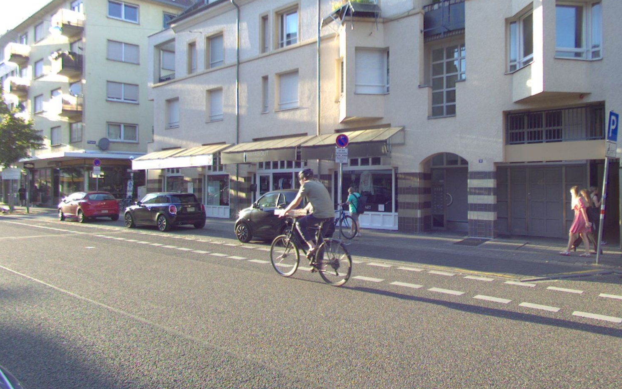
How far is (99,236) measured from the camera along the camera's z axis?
14.4m

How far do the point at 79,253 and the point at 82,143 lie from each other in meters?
25.1

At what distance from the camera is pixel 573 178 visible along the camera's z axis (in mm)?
12022

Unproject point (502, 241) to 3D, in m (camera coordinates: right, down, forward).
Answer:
(5.56, 1.32, 11.77)

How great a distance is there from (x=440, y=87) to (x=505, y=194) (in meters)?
4.86

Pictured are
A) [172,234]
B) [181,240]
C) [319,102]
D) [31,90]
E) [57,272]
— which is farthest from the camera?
[31,90]

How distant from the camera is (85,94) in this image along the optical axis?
31811 millimetres

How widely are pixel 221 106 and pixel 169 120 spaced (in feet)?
15.8

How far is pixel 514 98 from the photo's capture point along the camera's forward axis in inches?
465

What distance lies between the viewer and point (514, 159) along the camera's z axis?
12.0 m

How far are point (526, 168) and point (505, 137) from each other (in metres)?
1.55

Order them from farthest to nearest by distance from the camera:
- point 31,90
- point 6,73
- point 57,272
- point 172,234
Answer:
point 6,73 → point 31,90 → point 172,234 → point 57,272

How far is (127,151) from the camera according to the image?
3339 cm

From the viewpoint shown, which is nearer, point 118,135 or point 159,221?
point 159,221

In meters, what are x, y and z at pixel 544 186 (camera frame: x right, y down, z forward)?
(7.32, -0.22, 12.55)

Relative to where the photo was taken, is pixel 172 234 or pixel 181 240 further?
pixel 172 234

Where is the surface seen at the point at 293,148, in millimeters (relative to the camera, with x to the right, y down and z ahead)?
(-716, -1949, 18136)

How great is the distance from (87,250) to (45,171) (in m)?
31.5

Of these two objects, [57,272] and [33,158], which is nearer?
[57,272]

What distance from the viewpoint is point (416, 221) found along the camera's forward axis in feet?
45.7

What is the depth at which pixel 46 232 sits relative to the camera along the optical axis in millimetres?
15797

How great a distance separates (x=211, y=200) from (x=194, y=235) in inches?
295

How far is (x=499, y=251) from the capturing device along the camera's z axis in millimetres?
10118
